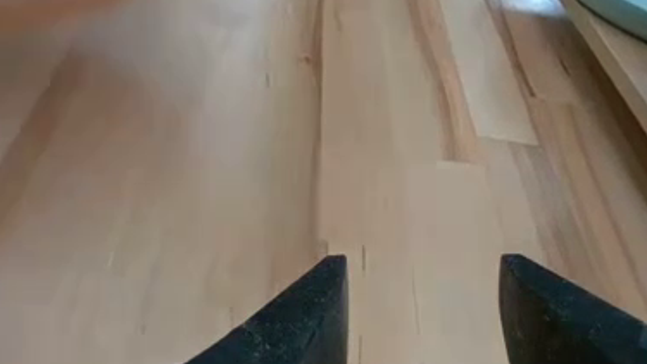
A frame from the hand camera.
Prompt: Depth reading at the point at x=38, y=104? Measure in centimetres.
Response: 28.4 centimetres

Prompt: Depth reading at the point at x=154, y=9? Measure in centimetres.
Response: 36.0 centimetres

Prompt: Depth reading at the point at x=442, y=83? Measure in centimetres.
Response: 36.2 centimetres

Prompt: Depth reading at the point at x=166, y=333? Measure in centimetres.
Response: 21.2 centimetres

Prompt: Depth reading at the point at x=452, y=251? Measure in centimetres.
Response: 26.3 centimetres

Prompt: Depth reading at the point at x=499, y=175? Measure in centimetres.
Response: 30.8 centimetres

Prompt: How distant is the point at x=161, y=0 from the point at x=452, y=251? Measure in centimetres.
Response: 24.7 centimetres

